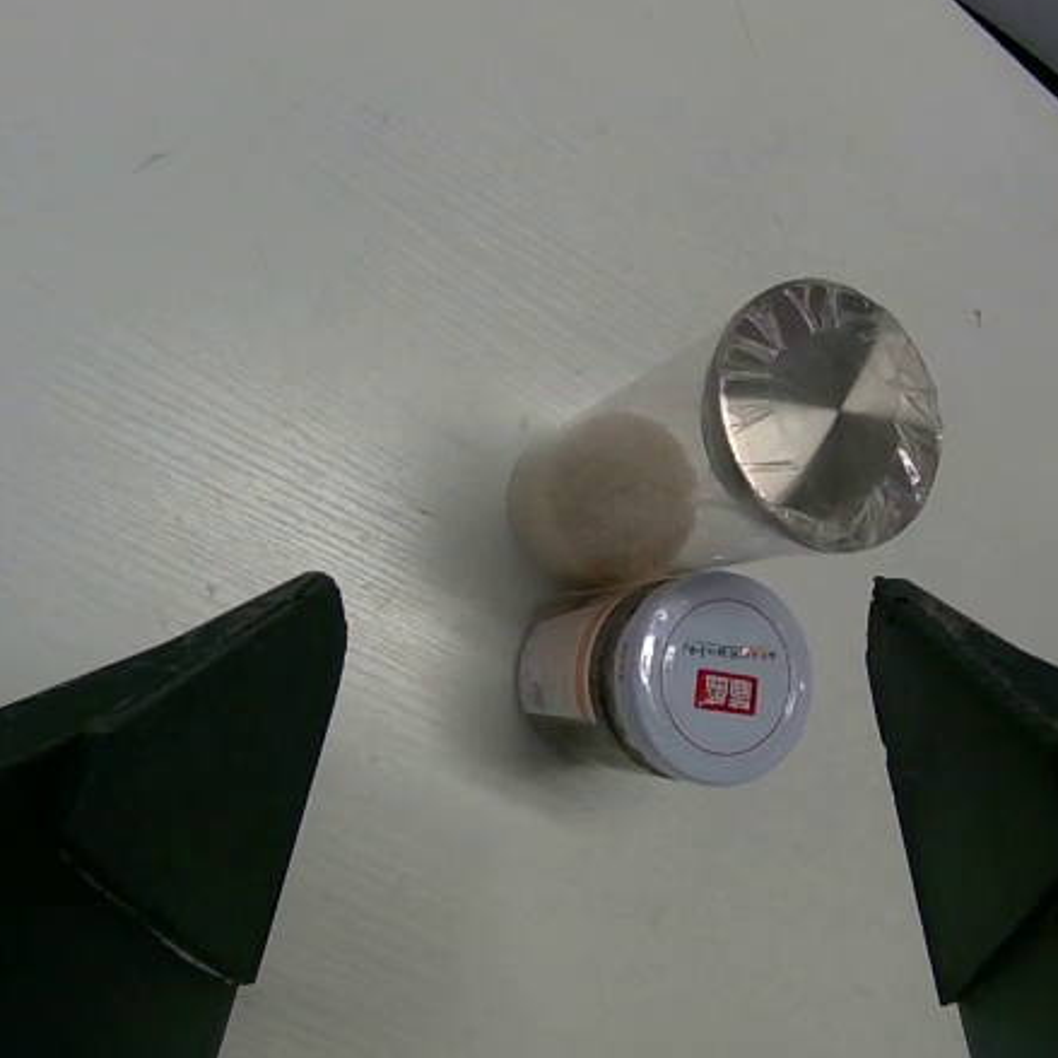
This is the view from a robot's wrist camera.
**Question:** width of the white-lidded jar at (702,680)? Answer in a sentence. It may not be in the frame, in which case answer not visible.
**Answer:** To grasp the white-lidded jar at (702,680), the gripper must open about 5.4 cm.

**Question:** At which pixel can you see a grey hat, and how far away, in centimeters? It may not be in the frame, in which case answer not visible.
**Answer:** not visible

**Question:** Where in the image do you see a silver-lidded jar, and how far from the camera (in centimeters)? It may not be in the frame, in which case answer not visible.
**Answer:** (825,415), 23.0 cm

